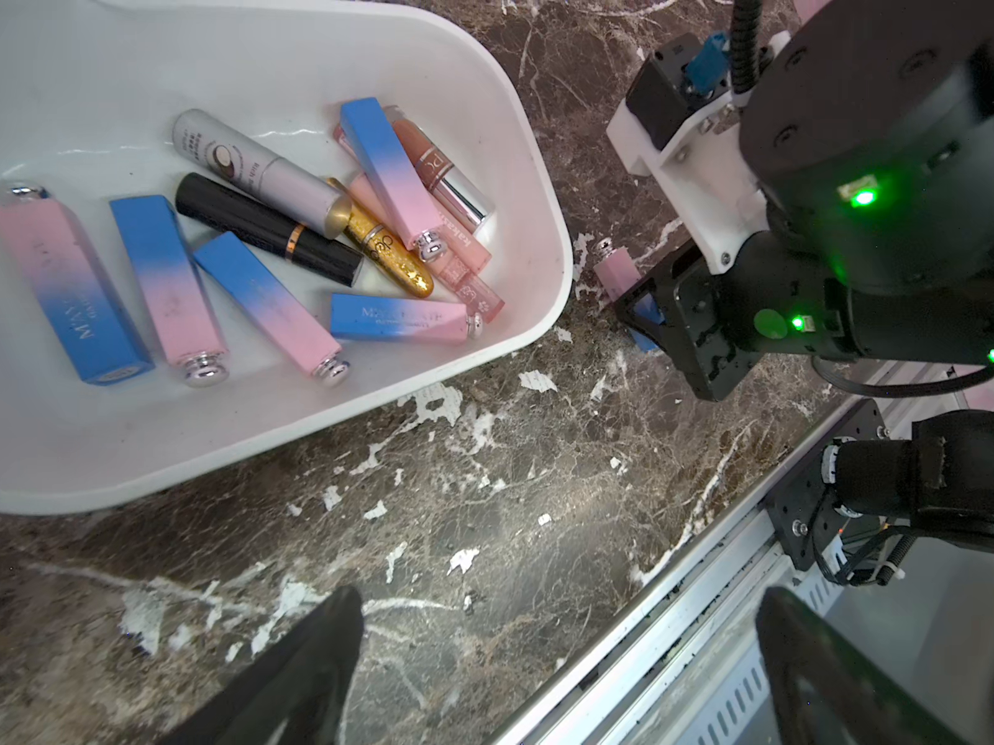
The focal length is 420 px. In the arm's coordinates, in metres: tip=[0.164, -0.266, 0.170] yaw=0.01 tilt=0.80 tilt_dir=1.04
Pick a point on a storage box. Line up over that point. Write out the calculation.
Storage box: pixel (91, 71)
Spot straight below the gripper: (424, 519)
Gap right in the picture ~ -0.145 m
Gap up in the picture ~ 0.172 m
Picture right, in the arm's axes = (cos(yaw), sin(yaw)) = (cos(0.01), sin(0.01)) = (1.000, 0.010)
Picture up, in the arm's axes = (-sin(yaw), cos(yaw)) = (-0.010, 1.000)
Move = gap right * picture right + gap up * picture up = -0.145 * (1.000, 0.010) + 0.172 * (-0.010, 1.000) = (-0.147, 0.171) m
Goal = tip + move = (0.164, -0.266) + (-0.147, 0.171) = (0.017, -0.095) m
Distance to move = sqrt((-0.147)**2 + 0.171**2) = 0.225 m
Lined up to begin with (within 0.02 m)? 0.225 >= 0.02, so no
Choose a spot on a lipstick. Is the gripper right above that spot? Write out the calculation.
Lipstick: pixel (215, 205)
Spot straight below the gripper: (424, 519)
Gap right in the picture ~ -0.107 m
Gap up in the picture ~ 0.139 m
Picture right, in the arm's axes = (cos(yaw), sin(yaw)) = (cos(0.01), sin(0.01)) = (1.000, 0.010)
Picture up, in the arm's axes = (-sin(yaw), cos(yaw)) = (-0.010, 1.000)
Move = gap right * picture right + gap up * picture up = -0.107 * (1.000, 0.010) + 0.139 * (-0.010, 1.000) = (-0.108, 0.138) m
Goal = tip + move = (0.164, -0.266) + (-0.108, 0.138) = (0.056, -0.128) m
Distance to move = sqrt((-0.108)**2 + 0.138**2) = 0.175 m
Lined up (within 0.02 m)? 0.175 >= 0.02, so no
